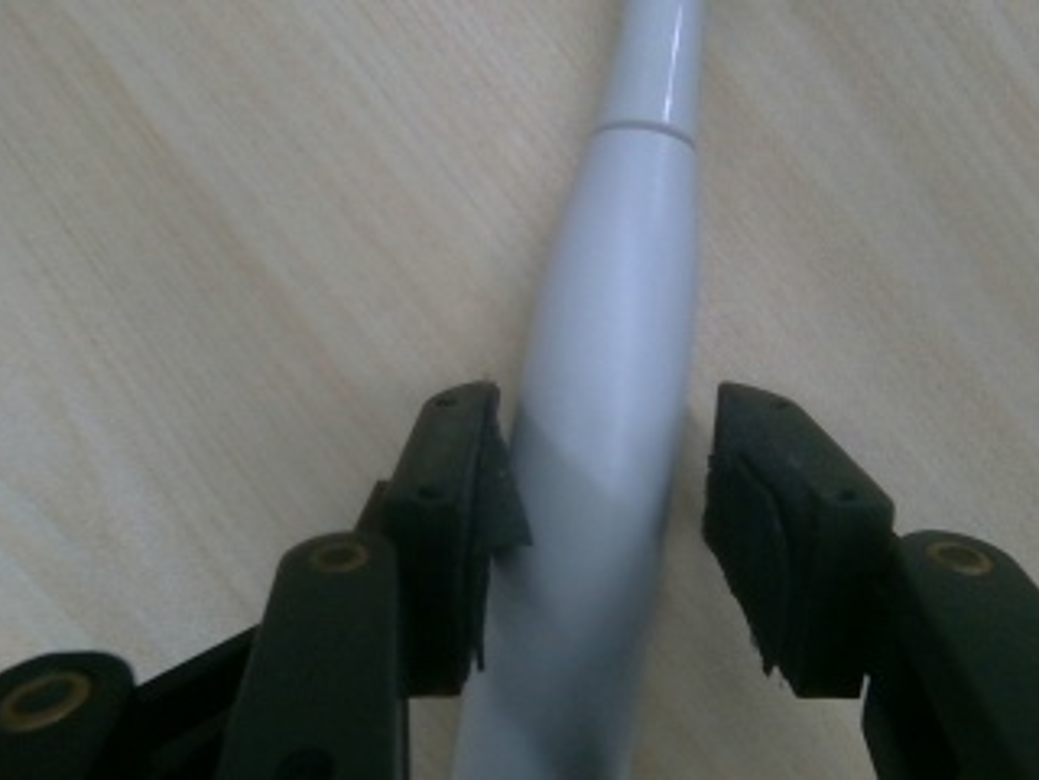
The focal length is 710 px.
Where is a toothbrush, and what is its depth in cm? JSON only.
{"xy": [547, 729], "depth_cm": 8.8}
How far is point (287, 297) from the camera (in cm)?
11.8
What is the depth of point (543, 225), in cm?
12.0
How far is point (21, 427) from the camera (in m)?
0.116
